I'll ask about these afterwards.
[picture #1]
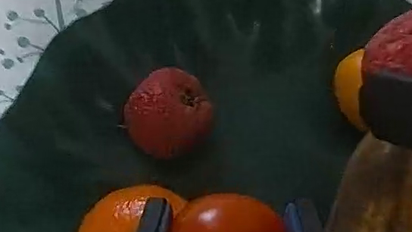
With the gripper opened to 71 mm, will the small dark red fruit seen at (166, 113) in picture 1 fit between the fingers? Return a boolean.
True
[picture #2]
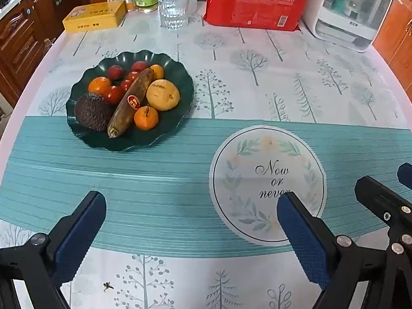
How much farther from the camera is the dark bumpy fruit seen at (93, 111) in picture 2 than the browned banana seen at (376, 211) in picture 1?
176 mm
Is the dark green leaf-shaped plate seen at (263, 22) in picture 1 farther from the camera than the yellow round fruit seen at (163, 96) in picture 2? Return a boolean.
False
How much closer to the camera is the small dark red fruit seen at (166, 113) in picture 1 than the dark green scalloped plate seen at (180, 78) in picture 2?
248 mm
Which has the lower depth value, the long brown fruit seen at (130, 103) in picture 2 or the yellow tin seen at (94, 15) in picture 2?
The long brown fruit
